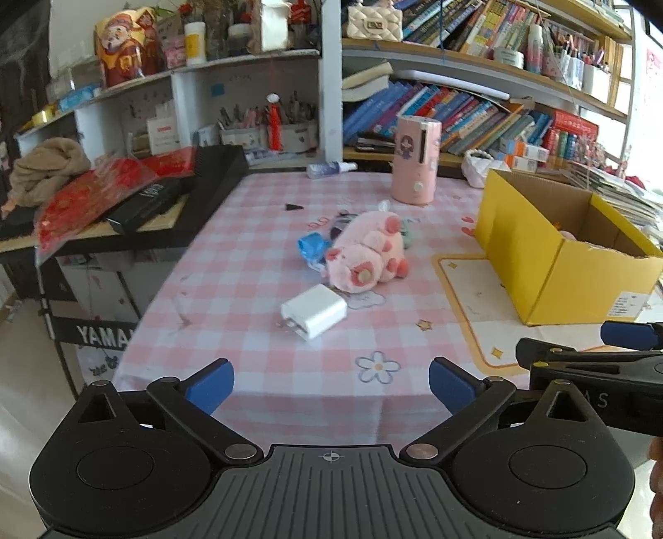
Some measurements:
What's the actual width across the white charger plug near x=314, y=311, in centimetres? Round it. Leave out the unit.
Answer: 6
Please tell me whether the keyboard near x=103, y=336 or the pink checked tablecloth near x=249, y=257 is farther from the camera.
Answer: keyboard
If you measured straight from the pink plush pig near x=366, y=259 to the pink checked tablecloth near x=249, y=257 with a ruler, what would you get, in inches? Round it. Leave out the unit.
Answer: 7
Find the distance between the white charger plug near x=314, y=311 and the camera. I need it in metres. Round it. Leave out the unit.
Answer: 0.30
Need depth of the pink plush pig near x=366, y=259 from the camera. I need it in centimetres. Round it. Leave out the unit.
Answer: 33
